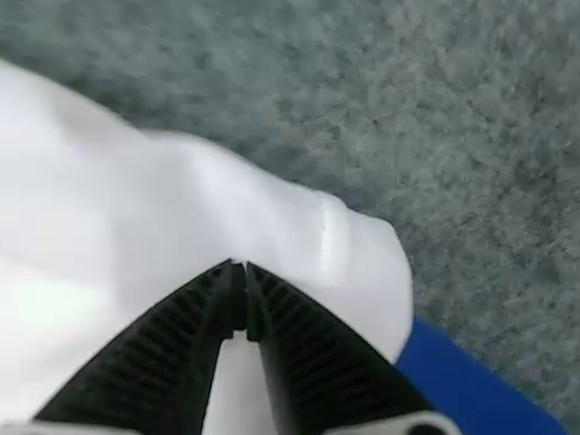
Of the point at (102, 366) and the point at (344, 59), is the latter farther from the camera? (yes/no)
Yes
Please compare the point at (455, 311) and the point at (122, 151) and say which is nearer to the camera.
The point at (122, 151) is closer.
The white shirt seen at (97, 229) from the point at (102, 366), distance?
I'd say 0.041 meters.
Report the depth value at the white shirt seen at (97, 229).
0.123 meters from the camera.
Find the distance between the point at (267, 258) and the camera.
I'd estimate 0.134 meters.
From where this photo was taken, how far away is the point at (0, 53)?
Close to 0.119 meters.
Checking: how far is the point at (348, 408) from my camera right now?
Approximately 0.086 meters.
